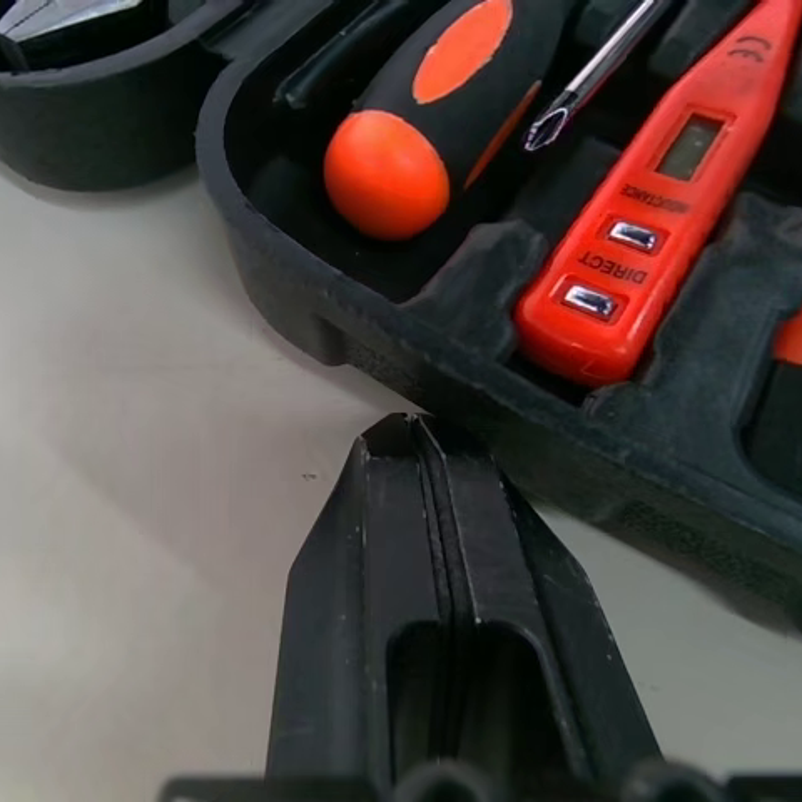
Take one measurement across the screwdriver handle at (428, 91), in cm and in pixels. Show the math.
True span ≈ 2.2 cm
Edge pixels: (388, 62), (500, 144)
Apparent span = √((500 − 388)² + (144 − 62)²) = 139 px
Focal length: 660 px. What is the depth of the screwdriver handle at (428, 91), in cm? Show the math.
Distance from the camera = focal length × true span / apparent span = 660 × 2.2 / 139 = 10.4 cm
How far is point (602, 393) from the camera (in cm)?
8.3
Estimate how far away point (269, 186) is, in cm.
10.5
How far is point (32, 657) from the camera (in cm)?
8.9
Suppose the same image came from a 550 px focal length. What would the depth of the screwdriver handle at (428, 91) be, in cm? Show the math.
Distance from the camera = focal length × true span / apparent span = 550 × 2.2 / 139 = 8.7 cm
